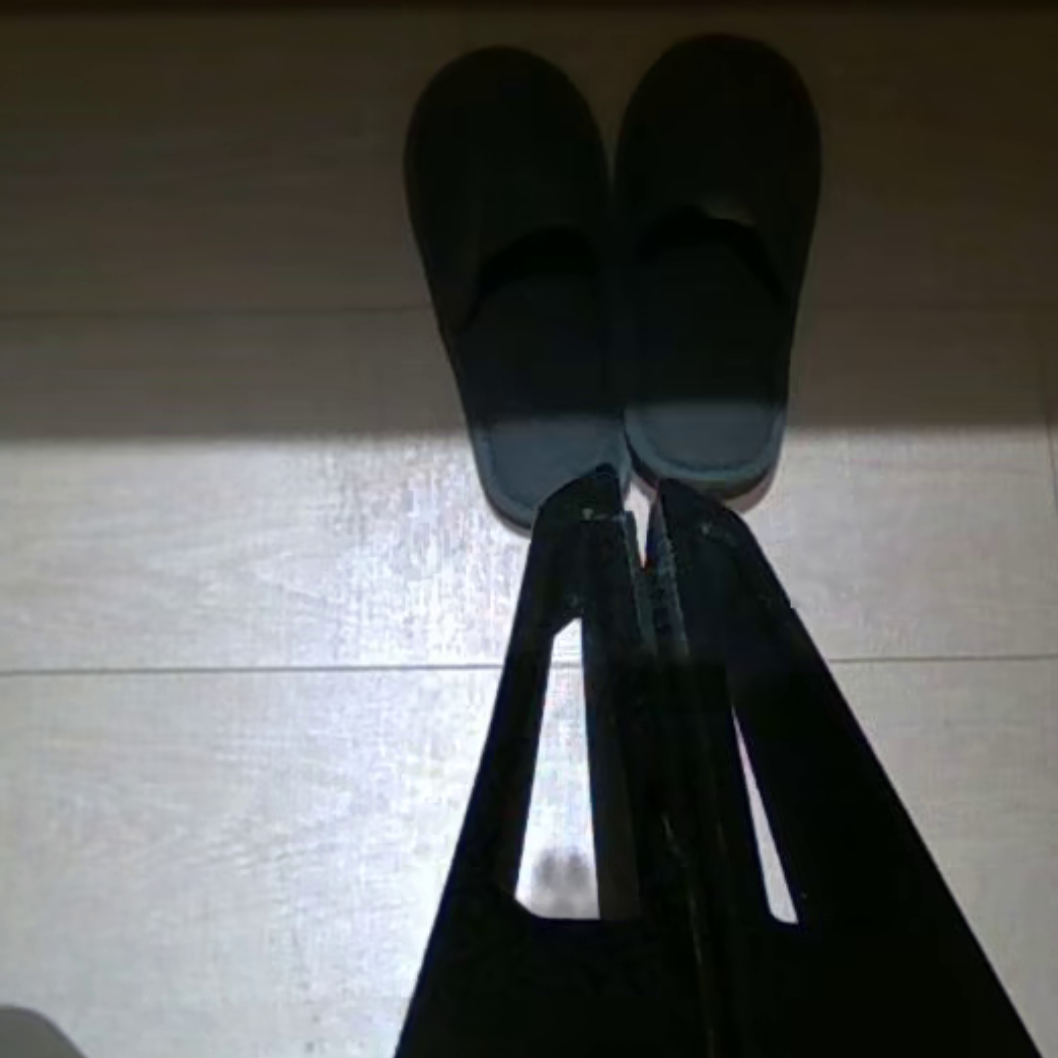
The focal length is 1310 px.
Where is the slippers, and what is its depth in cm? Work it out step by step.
Pixel: (615, 266)
Endpoints: (430, 302), (810, 250)
Size in pixels = √((810 − 430)² + (302 − 250)²) = 384 px
Actual size ≈ 20.3 cm
Distance = focal length × actual size / size in pixels = 1310 × 20.3 / 384 = 69.3 cm
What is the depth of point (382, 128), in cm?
73.4
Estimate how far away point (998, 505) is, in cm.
67.4
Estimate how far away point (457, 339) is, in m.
0.687
